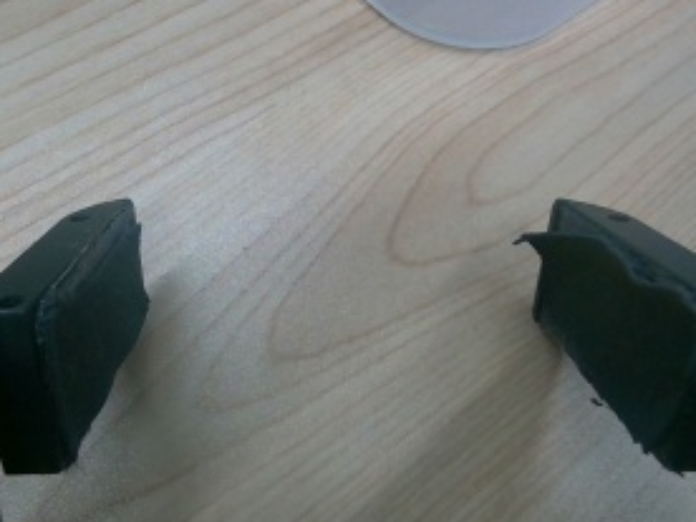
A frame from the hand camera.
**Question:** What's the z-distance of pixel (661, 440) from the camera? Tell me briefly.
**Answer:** The distance between the lens and pixel (661, 440) is 74 mm.

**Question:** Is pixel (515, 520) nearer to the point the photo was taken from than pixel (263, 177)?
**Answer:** Yes

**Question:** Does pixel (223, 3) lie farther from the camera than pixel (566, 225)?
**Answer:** Yes

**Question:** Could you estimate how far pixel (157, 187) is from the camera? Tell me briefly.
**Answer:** The camera sees pixel (157, 187) at a depth of 114 mm.

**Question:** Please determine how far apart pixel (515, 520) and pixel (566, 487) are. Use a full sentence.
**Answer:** The vector from pixel (515, 520) to pixel (566, 487) has a length of 11 mm.

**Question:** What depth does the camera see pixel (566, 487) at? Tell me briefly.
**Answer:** The scene depth at pixel (566, 487) is 99 mm.

